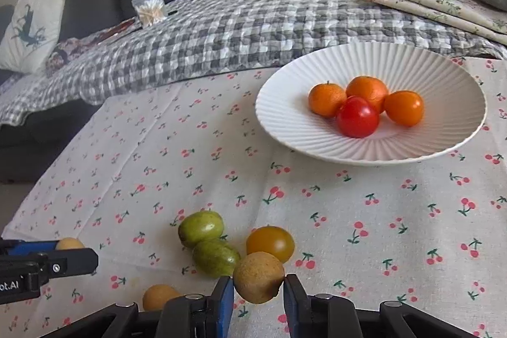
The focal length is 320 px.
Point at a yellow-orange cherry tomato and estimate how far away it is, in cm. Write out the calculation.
Pixel: (271, 243)
Opposite edges: (248, 236), (295, 248)
Size in pixels = sqrt((295 - 248)**2 + (248 - 236)**2) = 49 px
Actual size ~ 3.2 cm
Distance = focal length * actual size / size in pixels = 320 * 3.2 / 49 = 20.9 cm
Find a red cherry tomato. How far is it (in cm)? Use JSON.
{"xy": [357, 117], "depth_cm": 25.3}
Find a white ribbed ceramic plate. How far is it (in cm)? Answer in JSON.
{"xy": [429, 68], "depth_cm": 27.7}
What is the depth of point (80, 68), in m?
0.592
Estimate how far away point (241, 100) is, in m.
0.377
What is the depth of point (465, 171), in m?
0.223
